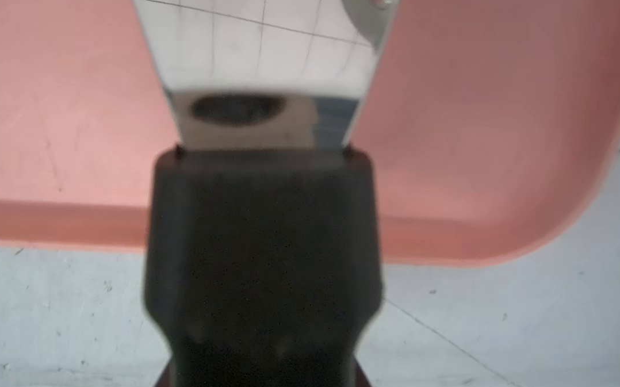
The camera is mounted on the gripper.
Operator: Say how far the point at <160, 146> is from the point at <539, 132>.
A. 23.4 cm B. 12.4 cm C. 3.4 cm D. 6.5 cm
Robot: B
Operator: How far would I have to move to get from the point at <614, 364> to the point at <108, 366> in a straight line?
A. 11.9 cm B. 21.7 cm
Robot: B
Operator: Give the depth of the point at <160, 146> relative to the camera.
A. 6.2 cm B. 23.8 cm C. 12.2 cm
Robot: C
